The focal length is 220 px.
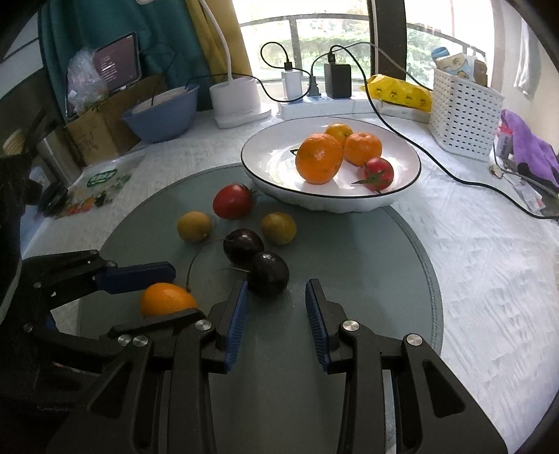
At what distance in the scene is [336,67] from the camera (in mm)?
279

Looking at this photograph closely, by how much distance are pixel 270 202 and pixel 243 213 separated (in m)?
0.030

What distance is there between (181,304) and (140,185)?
0.746 feet

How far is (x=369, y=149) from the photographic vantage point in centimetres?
18.3

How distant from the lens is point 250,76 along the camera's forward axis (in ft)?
1.143

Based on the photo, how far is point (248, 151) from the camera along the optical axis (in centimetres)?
20.8

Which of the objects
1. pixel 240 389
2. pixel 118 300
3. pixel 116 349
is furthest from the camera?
pixel 118 300

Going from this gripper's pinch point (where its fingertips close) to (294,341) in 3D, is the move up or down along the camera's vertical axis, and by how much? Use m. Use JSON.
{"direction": "down", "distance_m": 0.029}

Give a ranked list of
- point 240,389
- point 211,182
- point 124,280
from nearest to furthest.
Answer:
1. point 240,389
2. point 124,280
3. point 211,182

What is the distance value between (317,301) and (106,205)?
314 mm

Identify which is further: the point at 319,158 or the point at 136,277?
the point at 319,158

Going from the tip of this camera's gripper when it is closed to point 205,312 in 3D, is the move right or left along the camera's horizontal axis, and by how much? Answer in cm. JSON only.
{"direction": "left", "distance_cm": 4.8}

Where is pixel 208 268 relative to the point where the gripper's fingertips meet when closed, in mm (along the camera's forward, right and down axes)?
(25, -52, -7)

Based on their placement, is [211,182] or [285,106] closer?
[211,182]

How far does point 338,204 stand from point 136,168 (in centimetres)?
33.3

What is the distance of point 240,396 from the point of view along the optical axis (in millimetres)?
93

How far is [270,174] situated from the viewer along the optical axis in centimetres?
20.8

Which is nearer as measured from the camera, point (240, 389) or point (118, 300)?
point (240, 389)

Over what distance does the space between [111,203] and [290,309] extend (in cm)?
28.5

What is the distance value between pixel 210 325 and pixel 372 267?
110 millimetres

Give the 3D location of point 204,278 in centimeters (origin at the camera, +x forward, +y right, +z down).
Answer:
(14.8, -5.2, 3.6)

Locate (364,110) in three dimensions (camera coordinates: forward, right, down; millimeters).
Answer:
(328, 161, -216)

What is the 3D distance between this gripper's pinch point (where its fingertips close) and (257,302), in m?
0.017

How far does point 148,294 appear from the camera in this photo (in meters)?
0.111

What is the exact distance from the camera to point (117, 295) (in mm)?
144

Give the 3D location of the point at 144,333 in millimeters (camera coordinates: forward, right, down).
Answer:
(83, -65, 52)

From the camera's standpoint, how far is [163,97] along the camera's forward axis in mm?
356
